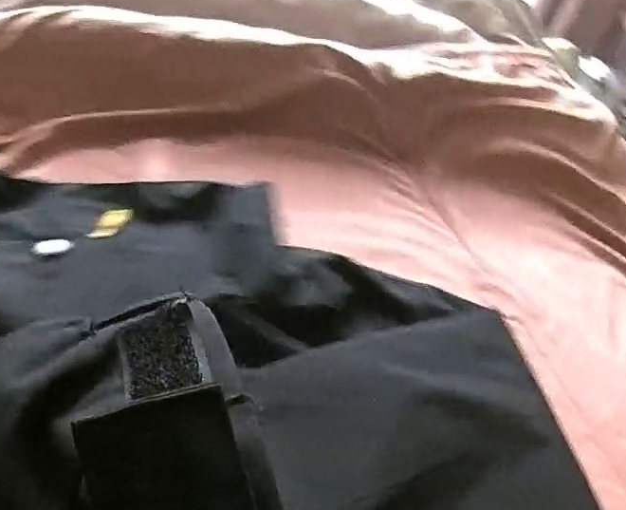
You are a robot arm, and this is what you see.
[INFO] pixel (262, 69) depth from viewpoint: 0.530 metres
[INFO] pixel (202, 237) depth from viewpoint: 0.356 metres
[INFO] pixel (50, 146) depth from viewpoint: 0.429 metres
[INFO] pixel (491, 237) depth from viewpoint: 0.525 metres
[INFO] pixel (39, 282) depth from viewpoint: 0.299 metres
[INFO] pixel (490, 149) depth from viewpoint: 0.615 metres
